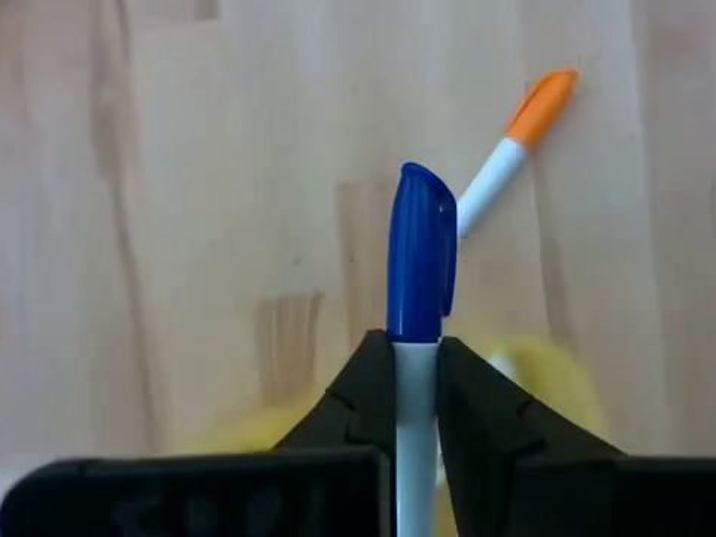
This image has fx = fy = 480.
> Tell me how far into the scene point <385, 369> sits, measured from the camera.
Depth: 8.5 centimeters.
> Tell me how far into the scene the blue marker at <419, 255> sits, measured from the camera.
Depth: 10.2 centimeters.
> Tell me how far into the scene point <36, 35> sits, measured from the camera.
Depth: 23.0 centimeters.
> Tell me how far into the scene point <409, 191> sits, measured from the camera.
Depth: 10.5 centimeters.
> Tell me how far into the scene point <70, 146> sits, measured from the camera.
Depth: 23.0 centimeters.
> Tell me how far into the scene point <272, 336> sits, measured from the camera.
Depth: 22.1 centimeters.
